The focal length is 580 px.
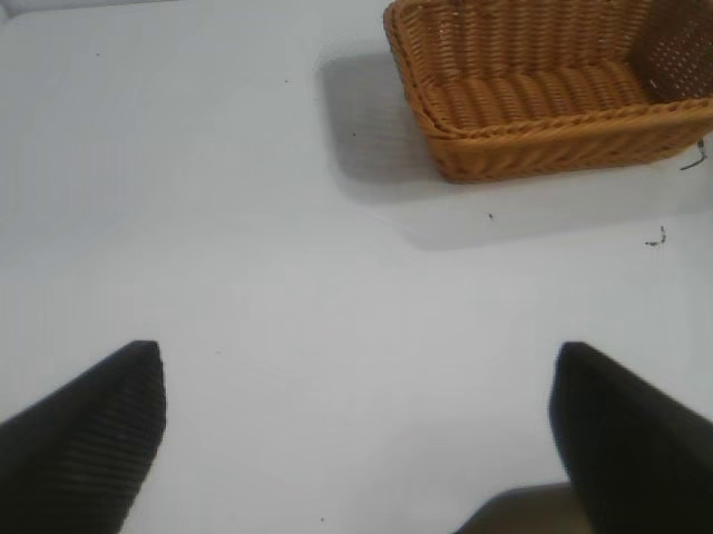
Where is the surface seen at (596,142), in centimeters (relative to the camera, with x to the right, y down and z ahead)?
(16.2, -7.6, 40.2)

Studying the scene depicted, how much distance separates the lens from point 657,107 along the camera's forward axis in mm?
384

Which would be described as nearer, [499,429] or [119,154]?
[499,429]

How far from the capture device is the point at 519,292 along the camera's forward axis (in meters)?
0.39

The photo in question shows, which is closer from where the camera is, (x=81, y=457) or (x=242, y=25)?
(x=81, y=457)

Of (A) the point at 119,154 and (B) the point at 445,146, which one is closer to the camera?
(B) the point at 445,146

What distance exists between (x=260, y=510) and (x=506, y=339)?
17.8 centimetres

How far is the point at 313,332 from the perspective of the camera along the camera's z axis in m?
0.37

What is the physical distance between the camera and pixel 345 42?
0.56m

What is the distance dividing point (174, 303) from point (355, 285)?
0.12 m

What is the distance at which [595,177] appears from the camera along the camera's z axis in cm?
44.9

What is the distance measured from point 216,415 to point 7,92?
37.4 cm

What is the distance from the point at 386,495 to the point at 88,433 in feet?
0.82

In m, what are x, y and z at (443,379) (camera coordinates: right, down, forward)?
(0.049, 0.078, 0.352)

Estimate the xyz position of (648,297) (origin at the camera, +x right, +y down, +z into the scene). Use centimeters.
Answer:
(19.0, 3.0, 38.6)

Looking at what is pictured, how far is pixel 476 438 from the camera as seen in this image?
1.084 ft

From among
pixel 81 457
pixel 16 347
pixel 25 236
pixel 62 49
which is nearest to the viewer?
pixel 81 457

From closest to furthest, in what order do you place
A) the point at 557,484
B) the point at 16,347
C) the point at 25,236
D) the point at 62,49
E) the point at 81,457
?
the point at 81,457 → the point at 557,484 → the point at 16,347 → the point at 25,236 → the point at 62,49

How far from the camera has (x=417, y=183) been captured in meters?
0.45

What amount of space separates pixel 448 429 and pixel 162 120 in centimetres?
34.8

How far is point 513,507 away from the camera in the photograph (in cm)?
30.8

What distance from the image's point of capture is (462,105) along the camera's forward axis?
1.617 feet

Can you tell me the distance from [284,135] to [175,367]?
0.22 meters
